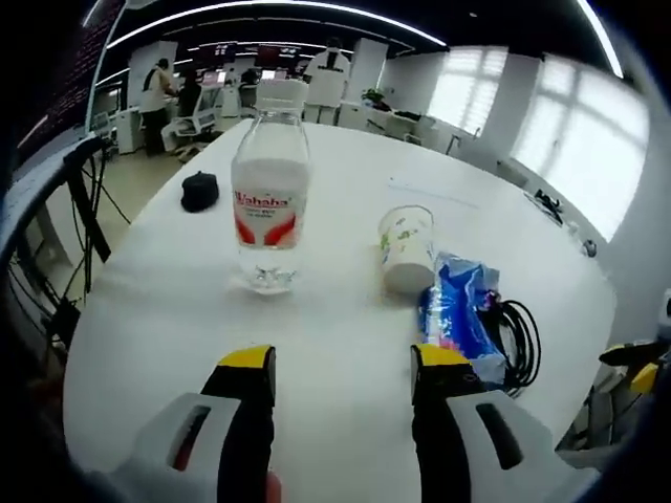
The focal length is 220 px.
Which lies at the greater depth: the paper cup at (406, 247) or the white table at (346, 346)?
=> The paper cup
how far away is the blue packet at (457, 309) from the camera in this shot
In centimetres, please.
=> Roughly 20.2 cm
